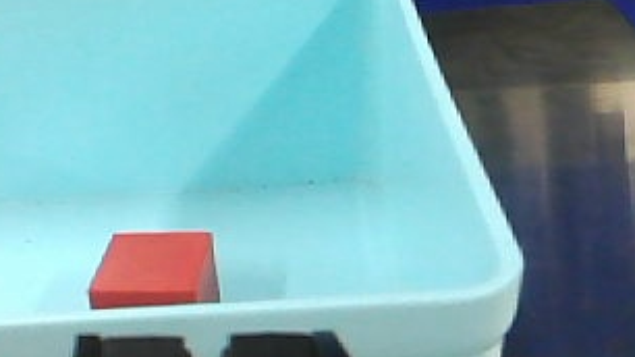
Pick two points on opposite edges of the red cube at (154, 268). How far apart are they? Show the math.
Actual size ≈ 3.8 cm
Edge pixels: (97, 272), (215, 265)
Apparent size = √((215 - 97)² + (272 - 265)²) = 118 px
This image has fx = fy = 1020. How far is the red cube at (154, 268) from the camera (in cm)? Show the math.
Distance = focal length · actual size / apparent size = 1020 · 3.8 / 118 = 32.8 cm
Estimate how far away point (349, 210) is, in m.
0.403
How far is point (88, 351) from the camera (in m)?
0.108
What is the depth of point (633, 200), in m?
0.400
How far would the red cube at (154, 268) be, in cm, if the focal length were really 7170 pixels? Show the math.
Distance = focal length · actual size / apparent size = 7170 · 3.8 / 118 = 230.9 cm
